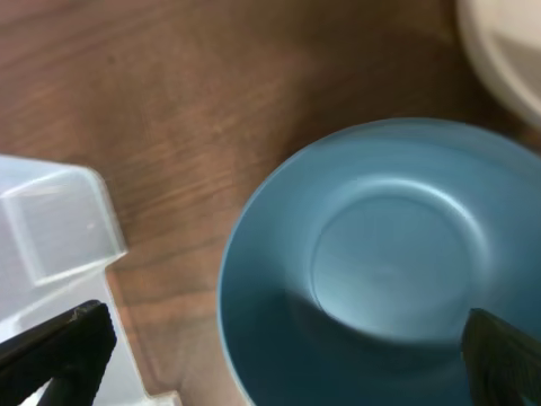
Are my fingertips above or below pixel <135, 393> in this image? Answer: Above
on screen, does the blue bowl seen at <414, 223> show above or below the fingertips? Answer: Above
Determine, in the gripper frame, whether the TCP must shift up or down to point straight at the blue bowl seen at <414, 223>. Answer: Down
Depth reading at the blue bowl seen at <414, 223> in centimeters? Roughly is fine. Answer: 21 cm
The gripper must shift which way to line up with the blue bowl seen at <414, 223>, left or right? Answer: Right
